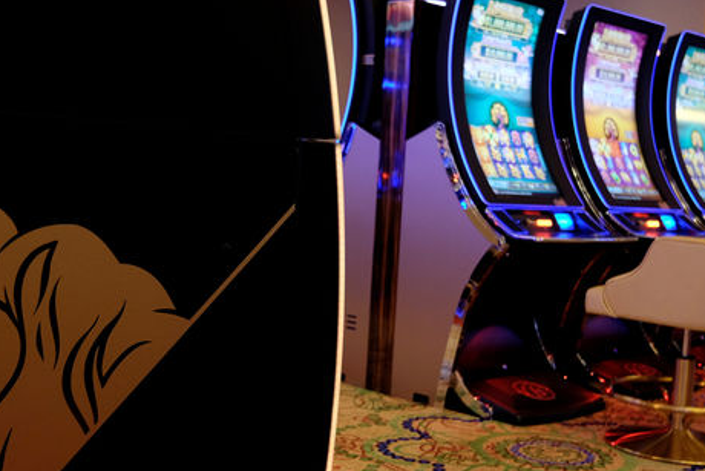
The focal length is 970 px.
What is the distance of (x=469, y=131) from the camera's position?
3.52m

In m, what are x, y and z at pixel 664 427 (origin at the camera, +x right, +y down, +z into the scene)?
(1.12, 0.69, 3.53)

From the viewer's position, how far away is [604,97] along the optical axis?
13.8ft

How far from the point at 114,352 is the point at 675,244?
2625 mm

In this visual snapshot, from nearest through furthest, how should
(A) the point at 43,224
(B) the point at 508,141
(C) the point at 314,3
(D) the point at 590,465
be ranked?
(A) the point at 43,224 → (C) the point at 314,3 → (D) the point at 590,465 → (B) the point at 508,141

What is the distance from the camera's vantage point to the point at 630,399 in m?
3.31

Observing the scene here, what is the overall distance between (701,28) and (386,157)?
6.38 m

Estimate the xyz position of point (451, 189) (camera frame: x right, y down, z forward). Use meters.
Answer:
(0.36, -0.17, 3.53)

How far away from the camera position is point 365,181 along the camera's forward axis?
3.91 m

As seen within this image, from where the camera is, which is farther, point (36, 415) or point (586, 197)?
point (586, 197)

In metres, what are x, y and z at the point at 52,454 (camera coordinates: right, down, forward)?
(-0.22, 0.16, 0.69)

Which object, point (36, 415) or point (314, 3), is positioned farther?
point (314, 3)

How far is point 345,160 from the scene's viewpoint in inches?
158

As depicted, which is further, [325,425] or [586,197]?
[586,197]

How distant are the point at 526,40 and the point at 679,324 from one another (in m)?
1.28

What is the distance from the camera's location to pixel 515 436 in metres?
3.38

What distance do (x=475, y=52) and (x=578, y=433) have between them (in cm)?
141

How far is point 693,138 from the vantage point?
4894 millimetres

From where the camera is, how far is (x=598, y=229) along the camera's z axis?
143 inches

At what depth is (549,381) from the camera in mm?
3816

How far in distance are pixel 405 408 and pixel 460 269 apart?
1.94 feet

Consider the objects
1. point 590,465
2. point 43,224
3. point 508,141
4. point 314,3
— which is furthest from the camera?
point 508,141

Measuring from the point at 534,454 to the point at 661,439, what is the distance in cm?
47
